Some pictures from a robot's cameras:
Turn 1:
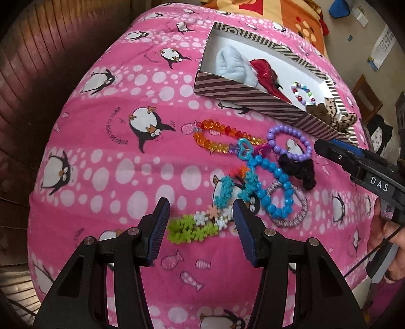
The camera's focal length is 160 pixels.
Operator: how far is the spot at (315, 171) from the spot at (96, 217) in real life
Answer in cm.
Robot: 26.8 cm
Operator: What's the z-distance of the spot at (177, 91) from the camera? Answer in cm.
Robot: 17.8 cm
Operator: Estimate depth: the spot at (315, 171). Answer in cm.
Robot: 17.9 cm
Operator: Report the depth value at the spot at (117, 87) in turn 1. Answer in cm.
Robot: 16.1 cm
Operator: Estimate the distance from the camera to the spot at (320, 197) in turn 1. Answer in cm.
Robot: 16.7 cm
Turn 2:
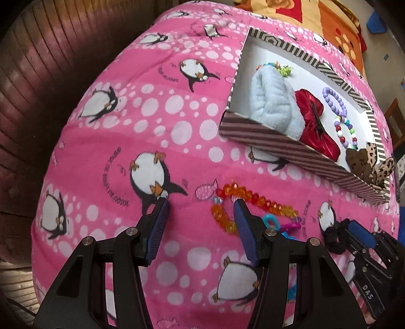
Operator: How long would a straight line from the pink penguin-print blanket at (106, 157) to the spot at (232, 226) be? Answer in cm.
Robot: 12.6 cm
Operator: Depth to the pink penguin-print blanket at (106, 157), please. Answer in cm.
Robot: 12.4 cm
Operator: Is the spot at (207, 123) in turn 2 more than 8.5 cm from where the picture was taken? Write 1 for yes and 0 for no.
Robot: 1
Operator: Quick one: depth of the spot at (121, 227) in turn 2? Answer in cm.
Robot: 10.7 cm
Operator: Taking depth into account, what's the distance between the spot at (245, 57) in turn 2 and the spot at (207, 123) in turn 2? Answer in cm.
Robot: 14.5 cm
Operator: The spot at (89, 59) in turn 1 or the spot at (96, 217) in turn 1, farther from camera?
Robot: the spot at (89, 59) in turn 1
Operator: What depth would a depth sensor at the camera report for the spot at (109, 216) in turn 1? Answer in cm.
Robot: 11.5 cm
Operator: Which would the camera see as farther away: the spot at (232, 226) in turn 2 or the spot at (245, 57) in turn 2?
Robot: the spot at (245, 57) in turn 2
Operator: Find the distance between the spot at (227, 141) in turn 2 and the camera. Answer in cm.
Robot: 14.2 cm
